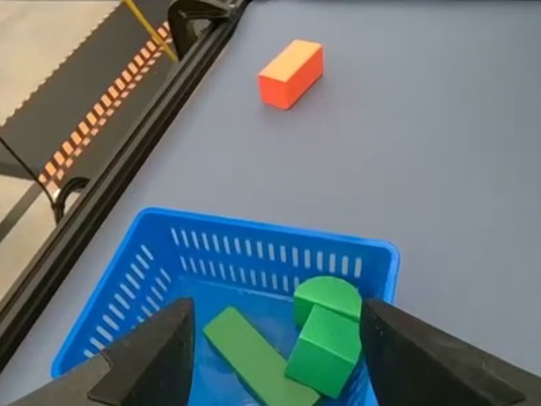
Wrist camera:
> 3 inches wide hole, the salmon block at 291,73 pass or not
yep
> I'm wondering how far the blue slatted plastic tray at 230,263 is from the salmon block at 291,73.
They're about 7.6 inches apart.
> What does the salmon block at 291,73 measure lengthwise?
Maybe 2.8 inches.
